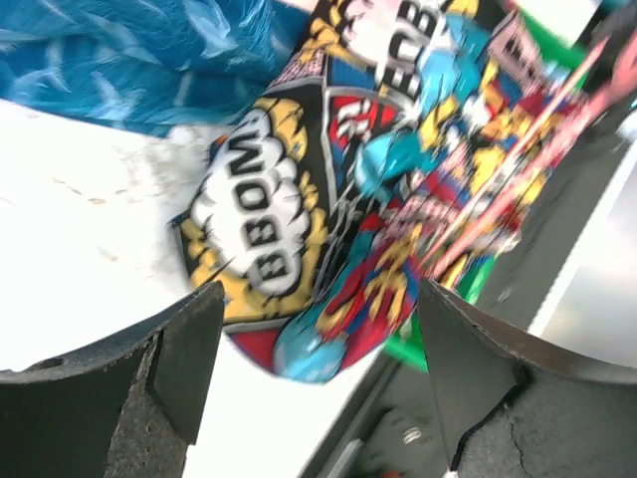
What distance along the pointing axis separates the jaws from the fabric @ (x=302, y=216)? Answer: 113 millimetres more.
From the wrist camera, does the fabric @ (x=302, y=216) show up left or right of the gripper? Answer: For the fabric @ (x=302, y=216), it's left.
